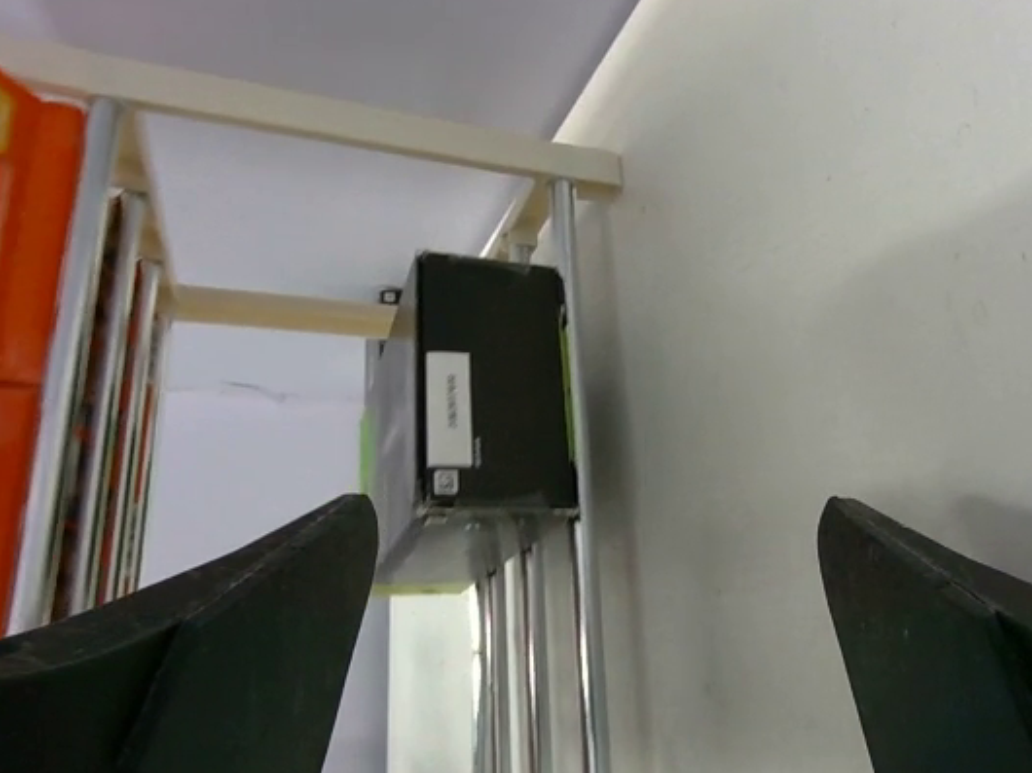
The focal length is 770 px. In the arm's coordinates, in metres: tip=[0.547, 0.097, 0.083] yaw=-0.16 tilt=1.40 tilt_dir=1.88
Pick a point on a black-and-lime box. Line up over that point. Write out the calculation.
Black-and-lime box: at (476, 415)
Where the gripper would land: (863, 510)
Offset right in the image ≈ -0.110 m
Offset up in the image ≈ 0.036 m
Image right, in the arm's axes = (cos(yaw), sin(yaw)) = (cos(-0.16), sin(-0.16)) = (0.987, -0.159)
Image up, in the arm's axes = (-sin(yaw), cos(yaw)) = (0.159, 0.987)
Move = offset right * image right + offset up * image up = -0.110 * (0.987, -0.159) + 0.036 * (0.159, 0.987) = (-0.103, 0.053) m
Goal = tip + move = (0.547, 0.097) + (-0.103, 0.053) = (0.444, 0.150) m
Distance to move = sqrt((-0.103)^2 + 0.053^2) = 0.116 m
Lined up before moving (within 0.02 m)? 0.116 >= 0.02, so no
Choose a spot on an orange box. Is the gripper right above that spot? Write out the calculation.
Orange box: at (26, 312)
Where the gripper would land: (863, 510)
Offset right in the image ≈ -0.123 m
Offset up in the image ≈ 0.060 m
Image right, in the arm's axes = (cos(yaw), sin(yaw)) = (cos(-0.16), sin(-0.16)) = (0.987, -0.159)
Image up, in the arm's axes = (-sin(yaw), cos(yaw)) = (0.159, 0.987)
Move = offset right * image right + offset up * image up = -0.123 * (0.987, -0.159) + 0.060 * (0.159, 0.987) = (-0.112, 0.079) m
Goal = tip + move = (0.547, 0.097) + (-0.112, 0.079) = (0.435, 0.176) m
Distance to move = sqrt((-0.112)^2 + 0.079^2) = 0.137 m
Lined up (within 0.02 m)? 0.137 >= 0.02, so no
